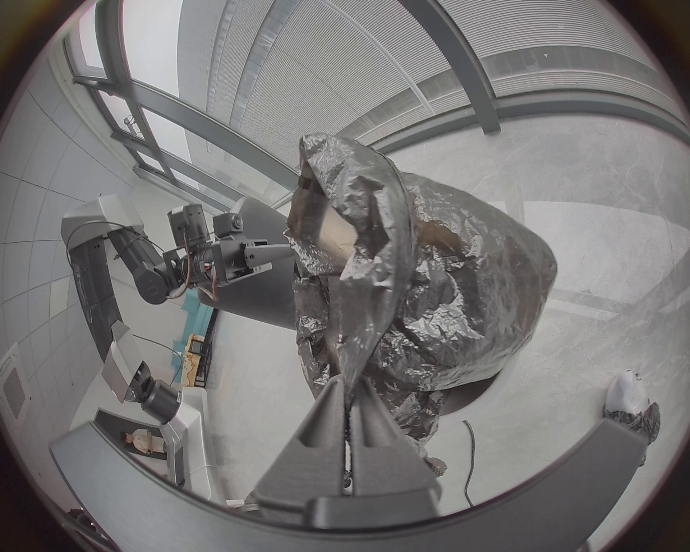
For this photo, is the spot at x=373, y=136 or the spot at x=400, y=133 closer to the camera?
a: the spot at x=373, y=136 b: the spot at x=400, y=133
b
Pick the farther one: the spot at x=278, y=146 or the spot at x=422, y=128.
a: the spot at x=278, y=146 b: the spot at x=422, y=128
a
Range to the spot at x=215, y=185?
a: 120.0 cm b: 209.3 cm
b
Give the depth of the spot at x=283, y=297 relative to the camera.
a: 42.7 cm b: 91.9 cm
a
